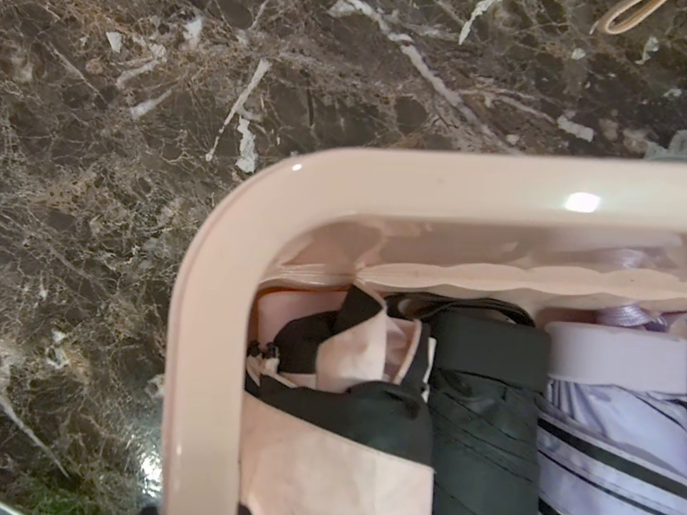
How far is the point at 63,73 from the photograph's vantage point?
0.209 metres

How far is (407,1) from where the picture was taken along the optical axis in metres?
0.259

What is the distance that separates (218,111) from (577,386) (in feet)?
0.592

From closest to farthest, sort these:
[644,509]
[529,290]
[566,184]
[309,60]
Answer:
1. [566,184]
2. [529,290]
3. [644,509]
4. [309,60]

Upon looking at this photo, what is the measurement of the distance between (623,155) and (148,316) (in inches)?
9.52

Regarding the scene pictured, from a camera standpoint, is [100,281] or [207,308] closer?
[207,308]

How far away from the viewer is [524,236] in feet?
0.376

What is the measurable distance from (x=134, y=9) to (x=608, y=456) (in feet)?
0.861

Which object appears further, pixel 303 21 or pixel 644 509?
pixel 303 21

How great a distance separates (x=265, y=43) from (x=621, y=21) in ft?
0.569

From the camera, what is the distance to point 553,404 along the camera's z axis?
210mm

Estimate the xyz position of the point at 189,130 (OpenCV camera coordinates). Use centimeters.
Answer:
(-7.5, -5.9, 22.5)

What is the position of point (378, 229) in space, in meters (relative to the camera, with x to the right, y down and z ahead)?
(0.006, -0.005, 0.105)

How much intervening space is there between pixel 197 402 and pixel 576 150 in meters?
0.248

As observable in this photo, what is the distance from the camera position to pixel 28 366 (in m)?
0.197

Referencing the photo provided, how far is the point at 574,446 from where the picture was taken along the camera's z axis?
0.204 m

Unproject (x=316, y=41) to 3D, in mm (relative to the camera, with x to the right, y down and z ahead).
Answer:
(-16, -101, 245)

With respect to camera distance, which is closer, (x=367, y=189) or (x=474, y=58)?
(x=367, y=189)

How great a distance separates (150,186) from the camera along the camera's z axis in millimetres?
218

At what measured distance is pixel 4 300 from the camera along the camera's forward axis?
0.639 feet

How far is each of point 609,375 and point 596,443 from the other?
2.3cm

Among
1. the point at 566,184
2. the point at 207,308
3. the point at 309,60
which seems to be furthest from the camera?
the point at 309,60

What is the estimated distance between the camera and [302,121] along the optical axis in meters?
0.241
